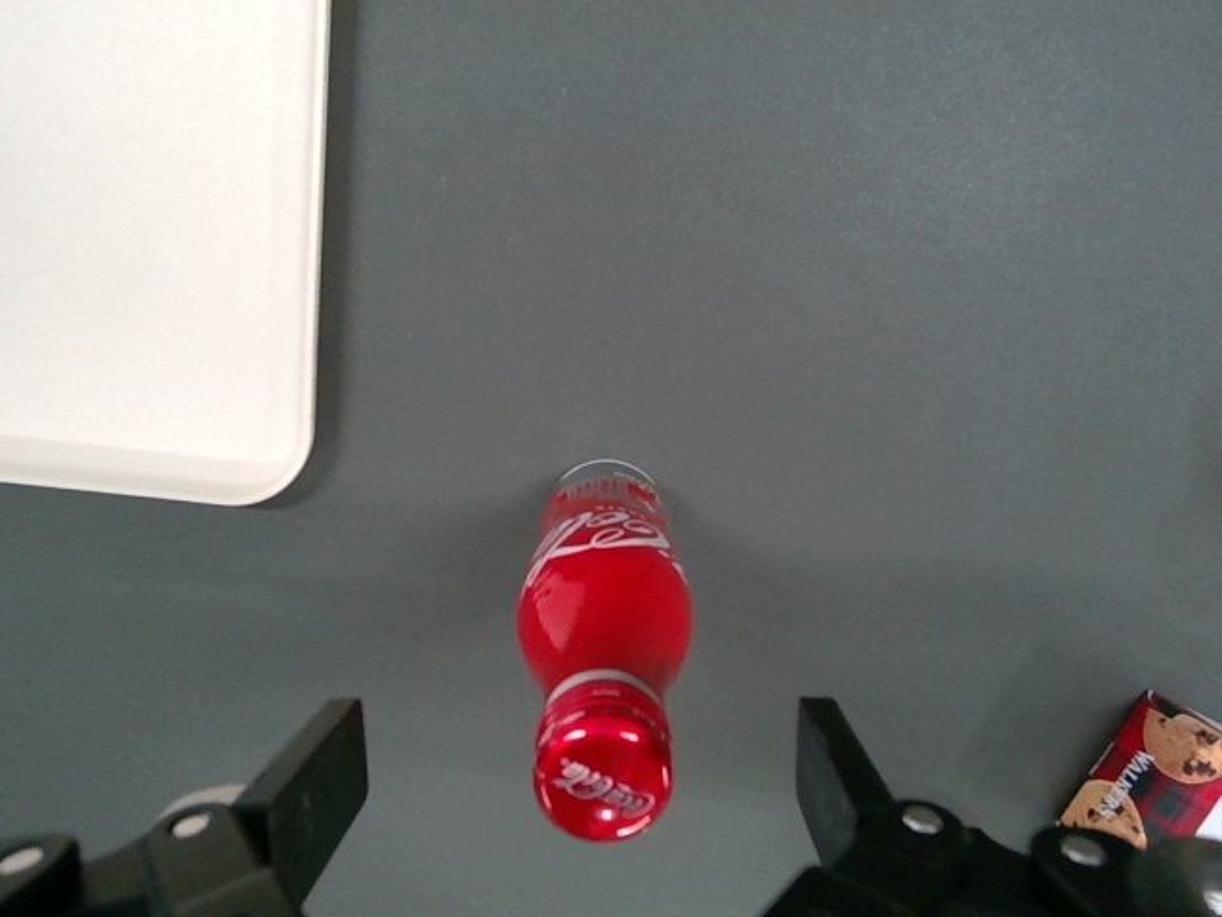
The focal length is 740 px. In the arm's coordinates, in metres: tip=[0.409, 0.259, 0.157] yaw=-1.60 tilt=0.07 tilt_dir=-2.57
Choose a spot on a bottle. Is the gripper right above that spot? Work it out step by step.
Bottle: pixel (604, 610)
Where the gripper would land: (573, 712)
Error right in the image ≈ 0.007 m
Error up in the image ≈ 0.008 m
Image right, in the arm's axes = (cos(yaw), sin(yaw)) = (cos(-1.60), sin(-1.60)) = (-0.029, -1.000)
Image up, in the arm's axes = (-sin(yaw), cos(yaw)) = (1.000, -0.029)
Move = error right × image right + error up × image up = 0.007 × (-0.029, -1.000) + 0.008 × (1.000, -0.029) = (0.008, -0.007) m
New position = tip + move = (0.409, 0.259) + (0.008, -0.007) = (0.417, 0.252) m
Distance to move = √(0.008² + (-0.007)²) = 0.011 m
Lined up (within 0.02 m)? 0.011 < 0.02, so yes
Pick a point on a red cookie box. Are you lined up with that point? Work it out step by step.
Red cookie box: pixel (1152, 788)
Where the gripper would land: (573, 712)
Error right in the image ≈ 0.252 m
Error up in the image ≈ -0.130 m
Image right, in the arm's axes = (cos(yaw), sin(yaw)) = (cos(-1.60), sin(-1.60)) = (-0.029, -1.000)
Image up, in the arm's axes = (-sin(yaw), cos(yaw)) = (1.000, -0.029)
Move = error right × image right + error up × image up = 0.252 × (-0.029, -1.000) + (-0.130) × (1.000, -0.029) = (-0.137, -0.248) m
New position = tip + move = (0.409, 0.259) + (-0.137, -0.248) = (0.272, 0.011) m
Distance to move = √((-0.137)² + (-0.248)²) = 0.283 m
Lined up (within 0.02 m)? 0.283 ≥ 0.02, so no
